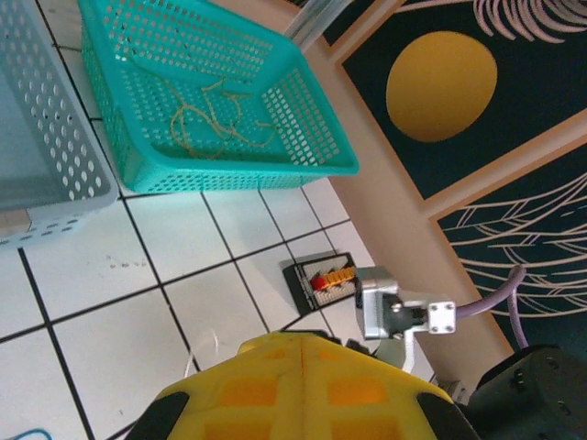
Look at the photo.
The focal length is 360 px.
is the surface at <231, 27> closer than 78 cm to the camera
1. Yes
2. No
1. Yes
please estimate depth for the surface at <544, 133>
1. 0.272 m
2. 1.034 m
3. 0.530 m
3. 0.530 m
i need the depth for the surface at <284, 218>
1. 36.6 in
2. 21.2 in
2. 21.2 in
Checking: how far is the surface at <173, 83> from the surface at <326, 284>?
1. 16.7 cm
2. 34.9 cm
2. 34.9 cm
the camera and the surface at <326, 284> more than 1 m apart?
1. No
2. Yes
1. No
